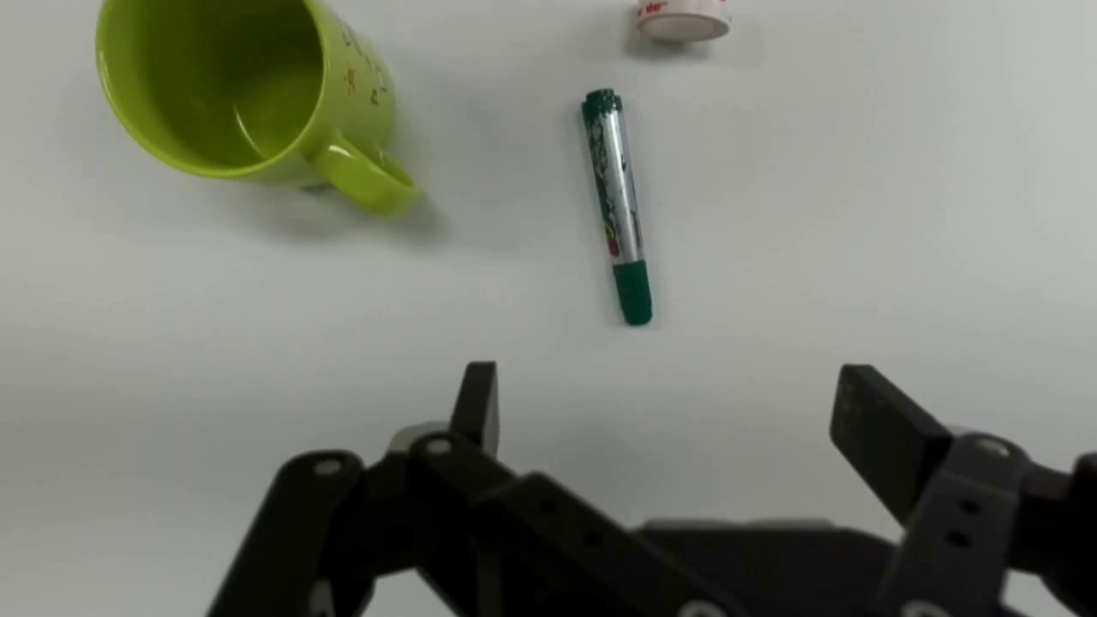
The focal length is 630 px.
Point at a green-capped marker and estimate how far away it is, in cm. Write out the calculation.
Pixel: (620, 206)
Edge pixels: (599, 90), (635, 326)
Size in pixels = sqrt((635 - 599)^2 + (326 - 90)^2) = 239 px
Physical size: about 11.8 cm
Depth = focal length * physical size / size in pixels = 630 * 11.8 / 239 = 31.1 cm
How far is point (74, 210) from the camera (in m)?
0.325
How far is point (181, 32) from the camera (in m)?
0.242
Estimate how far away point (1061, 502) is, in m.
0.110
